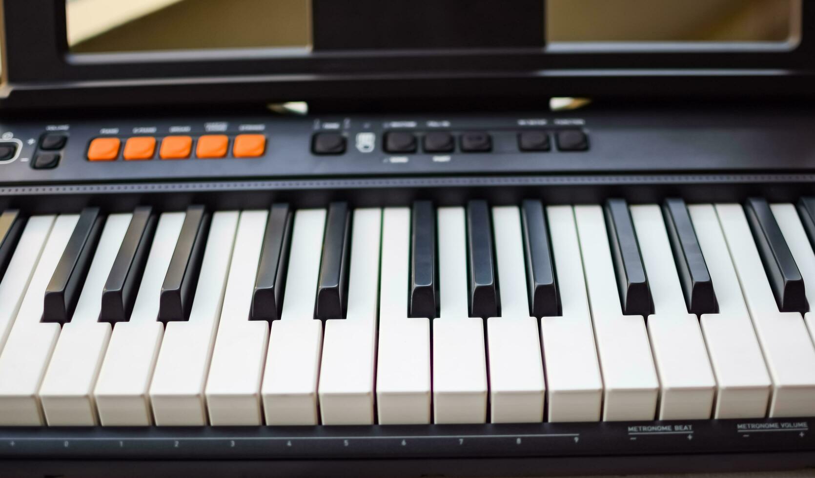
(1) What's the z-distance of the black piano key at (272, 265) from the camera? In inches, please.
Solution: 16.4 inches.
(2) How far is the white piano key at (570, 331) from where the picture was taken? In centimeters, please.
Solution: 39.0 centimeters.
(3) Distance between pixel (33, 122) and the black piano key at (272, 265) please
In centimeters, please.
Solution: 15.7 centimeters.
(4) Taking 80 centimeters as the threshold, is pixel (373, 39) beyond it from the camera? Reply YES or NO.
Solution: NO.
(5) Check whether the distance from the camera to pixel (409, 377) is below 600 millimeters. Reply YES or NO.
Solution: YES.
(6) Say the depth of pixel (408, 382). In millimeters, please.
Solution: 374 millimeters.
